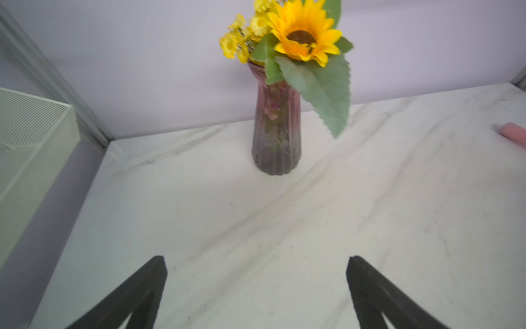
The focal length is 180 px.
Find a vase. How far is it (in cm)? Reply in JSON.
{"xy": [276, 142], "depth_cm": 32.8}
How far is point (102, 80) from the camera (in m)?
0.40
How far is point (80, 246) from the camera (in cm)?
32.5
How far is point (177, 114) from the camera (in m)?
0.48
